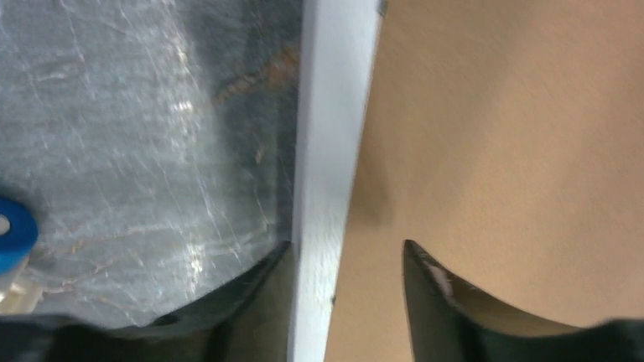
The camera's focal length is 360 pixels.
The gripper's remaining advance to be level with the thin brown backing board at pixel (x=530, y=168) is 0.034 meters.
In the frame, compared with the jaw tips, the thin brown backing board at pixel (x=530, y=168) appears higher.
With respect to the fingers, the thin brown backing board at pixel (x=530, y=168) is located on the right.
